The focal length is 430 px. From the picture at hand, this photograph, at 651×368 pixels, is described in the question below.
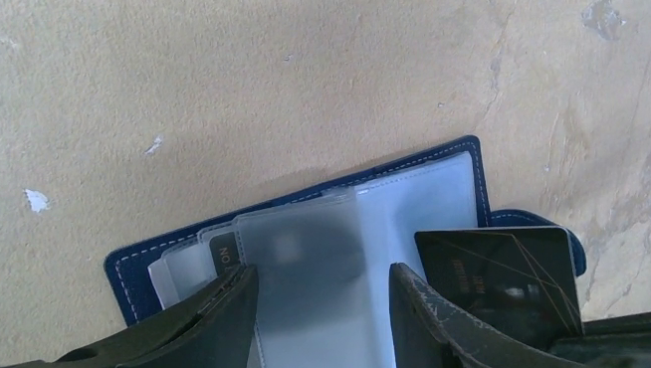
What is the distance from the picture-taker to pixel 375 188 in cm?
16.9

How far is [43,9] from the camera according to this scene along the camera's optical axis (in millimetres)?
124

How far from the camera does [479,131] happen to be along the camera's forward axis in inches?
7.78

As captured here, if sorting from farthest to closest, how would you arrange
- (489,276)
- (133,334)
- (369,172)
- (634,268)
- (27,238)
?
1. (634,268)
2. (369,172)
3. (489,276)
4. (27,238)
5. (133,334)

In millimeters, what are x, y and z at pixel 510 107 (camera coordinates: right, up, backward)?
(89, 37, -204)

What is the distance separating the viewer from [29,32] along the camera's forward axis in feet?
0.41

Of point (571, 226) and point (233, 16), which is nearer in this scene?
point (233, 16)

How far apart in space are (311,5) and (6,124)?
102 millimetres

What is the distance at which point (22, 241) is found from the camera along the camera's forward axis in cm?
12.9

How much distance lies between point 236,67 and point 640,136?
24.8 cm

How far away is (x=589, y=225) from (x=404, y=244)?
0.463ft

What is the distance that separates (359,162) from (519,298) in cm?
7.9

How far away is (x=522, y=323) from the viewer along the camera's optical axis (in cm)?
15.1

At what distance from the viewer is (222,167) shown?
151mm

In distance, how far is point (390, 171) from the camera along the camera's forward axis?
179 millimetres

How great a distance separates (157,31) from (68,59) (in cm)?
2.7

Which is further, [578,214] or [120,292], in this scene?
[578,214]

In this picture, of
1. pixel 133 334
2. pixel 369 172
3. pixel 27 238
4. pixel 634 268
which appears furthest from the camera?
pixel 634 268

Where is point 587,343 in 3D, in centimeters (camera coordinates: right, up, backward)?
(8.9, -5.4, -13.8)

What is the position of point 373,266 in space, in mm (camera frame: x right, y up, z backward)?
(19, -33, -170)

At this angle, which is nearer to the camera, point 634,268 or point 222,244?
point 222,244

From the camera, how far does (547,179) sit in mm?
223

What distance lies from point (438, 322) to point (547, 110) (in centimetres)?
17.0
